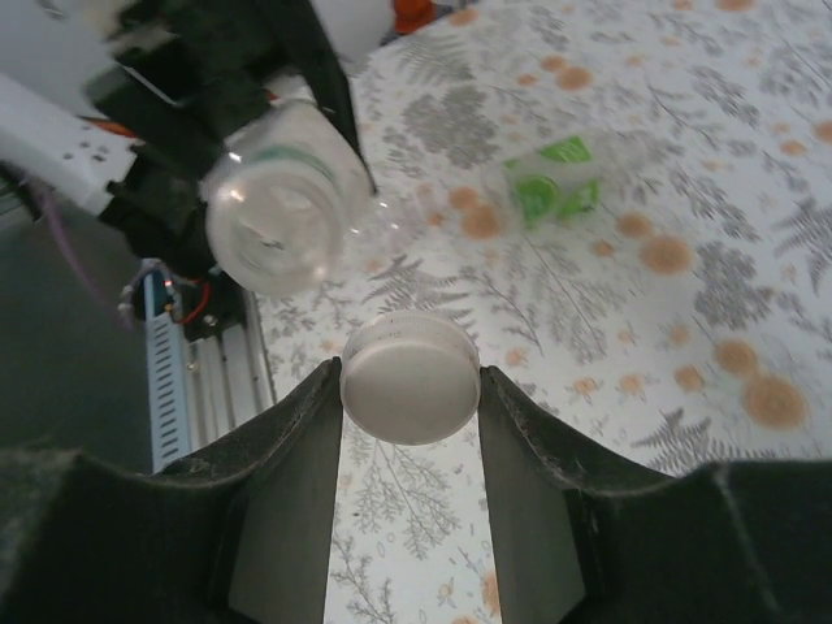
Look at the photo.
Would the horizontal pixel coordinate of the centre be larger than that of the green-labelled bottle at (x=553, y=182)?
no
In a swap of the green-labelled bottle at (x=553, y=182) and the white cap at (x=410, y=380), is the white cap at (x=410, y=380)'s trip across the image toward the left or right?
right
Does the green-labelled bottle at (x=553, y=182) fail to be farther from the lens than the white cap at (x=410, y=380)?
no
